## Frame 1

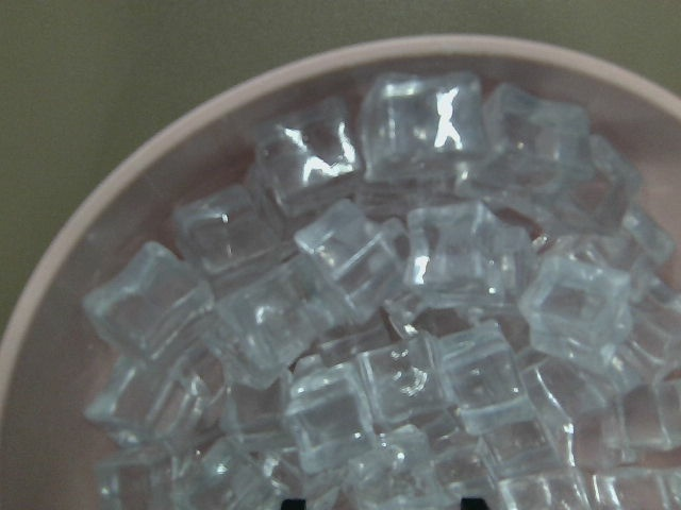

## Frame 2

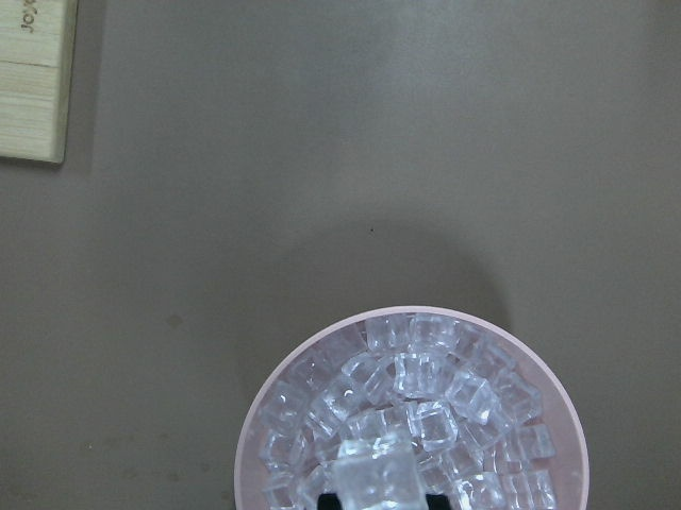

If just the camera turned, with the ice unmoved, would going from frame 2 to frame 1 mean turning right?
yes

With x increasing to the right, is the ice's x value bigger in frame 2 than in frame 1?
yes

